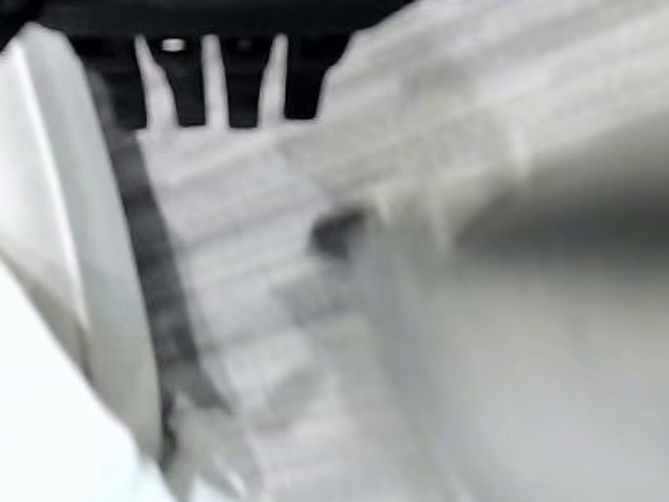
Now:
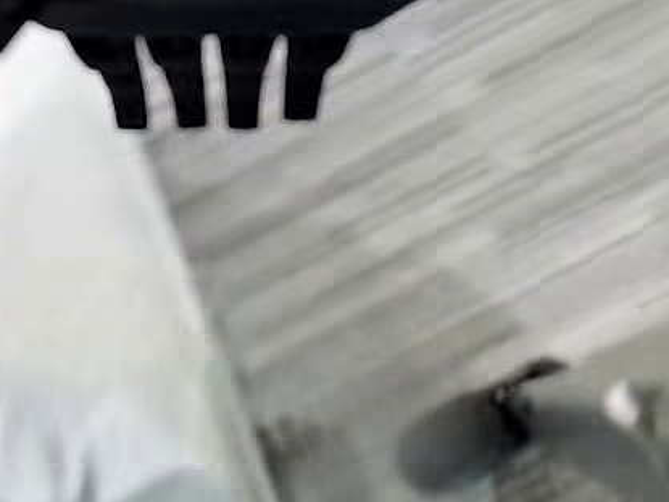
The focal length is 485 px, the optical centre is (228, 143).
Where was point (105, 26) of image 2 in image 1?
on the gripper
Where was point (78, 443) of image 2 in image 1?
out of view
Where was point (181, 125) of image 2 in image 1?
on the gripper
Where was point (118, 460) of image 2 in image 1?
out of view
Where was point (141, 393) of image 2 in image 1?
out of view
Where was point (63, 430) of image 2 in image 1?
out of view
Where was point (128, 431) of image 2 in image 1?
out of view
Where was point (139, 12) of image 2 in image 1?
on the gripper
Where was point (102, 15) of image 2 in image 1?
on the gripper
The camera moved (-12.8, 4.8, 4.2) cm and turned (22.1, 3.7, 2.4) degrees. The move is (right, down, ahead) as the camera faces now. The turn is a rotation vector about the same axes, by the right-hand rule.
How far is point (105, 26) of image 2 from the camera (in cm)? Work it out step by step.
In image 1: it moves with the camera, so can't triangulate
Depth: about 7.2 cm
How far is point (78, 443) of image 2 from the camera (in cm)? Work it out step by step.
In image 1: out of view, so can't triangulate
Depth: about 20.7 cm
